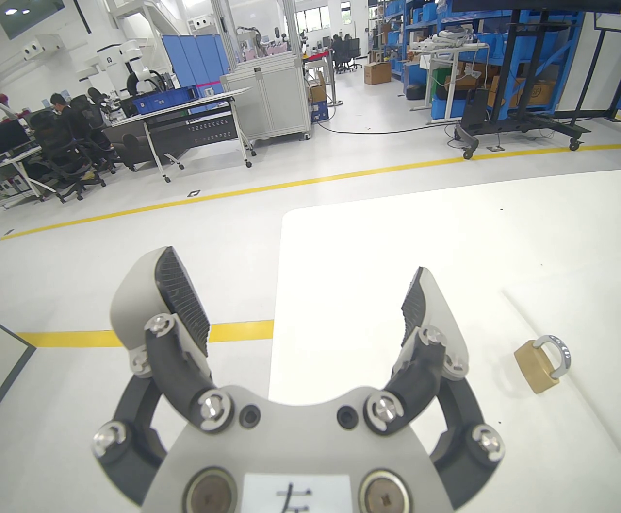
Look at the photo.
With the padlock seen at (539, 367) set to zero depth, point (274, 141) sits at 305 cm.
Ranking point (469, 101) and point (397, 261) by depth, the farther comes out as point (469, 101).
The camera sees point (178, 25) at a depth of 516 cm.
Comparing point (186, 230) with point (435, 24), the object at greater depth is point (435, 24).
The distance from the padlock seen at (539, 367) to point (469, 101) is 269 cm.
